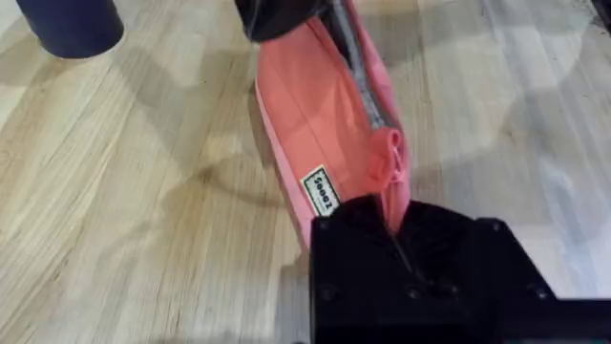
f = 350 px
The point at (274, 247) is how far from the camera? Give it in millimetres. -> 254
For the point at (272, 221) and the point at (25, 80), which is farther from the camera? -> point at (25, 80)
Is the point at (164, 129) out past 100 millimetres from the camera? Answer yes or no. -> Yes.
